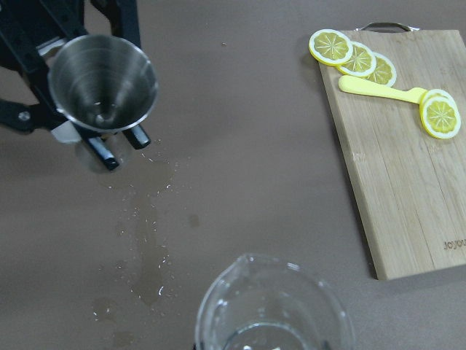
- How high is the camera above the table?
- 36.3 centimetres
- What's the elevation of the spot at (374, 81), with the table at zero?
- 2.2 centimetres
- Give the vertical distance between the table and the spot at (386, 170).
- 1.7 centimetres
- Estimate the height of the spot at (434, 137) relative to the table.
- 1.8 centimetres
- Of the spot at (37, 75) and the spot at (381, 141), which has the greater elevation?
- The spot at (37, 75)
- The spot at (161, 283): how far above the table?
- 0.0 centimetres
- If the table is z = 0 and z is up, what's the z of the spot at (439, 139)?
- 1.8 centimetres
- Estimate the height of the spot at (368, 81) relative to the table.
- 2.9 centimetres
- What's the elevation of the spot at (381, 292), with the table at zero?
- 0.0 centimetres
